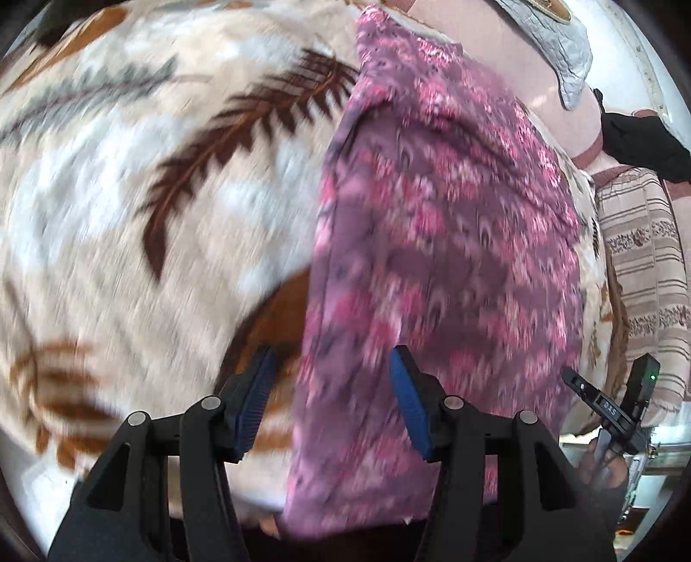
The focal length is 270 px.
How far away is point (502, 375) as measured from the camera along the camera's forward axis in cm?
19.4

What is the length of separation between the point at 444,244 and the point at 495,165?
0.147 m

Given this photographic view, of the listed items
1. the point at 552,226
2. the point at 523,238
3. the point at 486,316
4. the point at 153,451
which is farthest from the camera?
the point at 552,226

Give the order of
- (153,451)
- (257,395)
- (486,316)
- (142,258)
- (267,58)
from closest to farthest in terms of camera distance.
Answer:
(153,451), (257,395), (142,258), (267,58), (486,316)

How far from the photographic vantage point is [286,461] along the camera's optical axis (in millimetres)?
133

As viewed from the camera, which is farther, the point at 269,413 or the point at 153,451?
the point at 269,413

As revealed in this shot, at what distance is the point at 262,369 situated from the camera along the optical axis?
98 millimetres

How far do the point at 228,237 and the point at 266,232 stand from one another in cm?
2.1

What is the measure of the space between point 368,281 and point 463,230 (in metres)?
0.101

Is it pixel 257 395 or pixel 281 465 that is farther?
pixel 281 465

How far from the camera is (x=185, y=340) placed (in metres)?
0.119

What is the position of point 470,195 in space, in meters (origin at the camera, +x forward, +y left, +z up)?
(0.200, -0.119, 0.076)

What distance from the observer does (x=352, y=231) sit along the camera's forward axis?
0.154 m

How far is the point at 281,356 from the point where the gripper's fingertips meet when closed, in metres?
0.028

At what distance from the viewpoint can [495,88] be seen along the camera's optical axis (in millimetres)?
262

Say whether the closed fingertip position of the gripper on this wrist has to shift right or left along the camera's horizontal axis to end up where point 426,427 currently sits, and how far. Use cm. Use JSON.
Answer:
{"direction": "right", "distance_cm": 2.9}

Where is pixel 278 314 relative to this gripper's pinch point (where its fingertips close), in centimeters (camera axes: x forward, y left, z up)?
(0.7, 2.9, 1.8)

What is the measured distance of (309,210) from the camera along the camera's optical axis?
150 mm

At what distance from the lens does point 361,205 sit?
0.158 m

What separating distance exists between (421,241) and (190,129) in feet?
0.549

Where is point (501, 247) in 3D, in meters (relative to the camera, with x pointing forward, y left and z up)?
(0.206, -0.153, 0.033)

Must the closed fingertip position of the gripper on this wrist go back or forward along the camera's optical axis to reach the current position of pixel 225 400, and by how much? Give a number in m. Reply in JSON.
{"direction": "back", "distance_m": 0.053}

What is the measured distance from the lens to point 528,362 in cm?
21.4

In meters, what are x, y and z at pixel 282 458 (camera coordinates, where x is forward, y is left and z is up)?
(0.132, 0.030, -0.104)

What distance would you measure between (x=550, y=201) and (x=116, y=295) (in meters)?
0.493

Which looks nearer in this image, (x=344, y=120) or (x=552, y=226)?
(x=344, y=120)

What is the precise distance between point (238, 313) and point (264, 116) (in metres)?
0.124
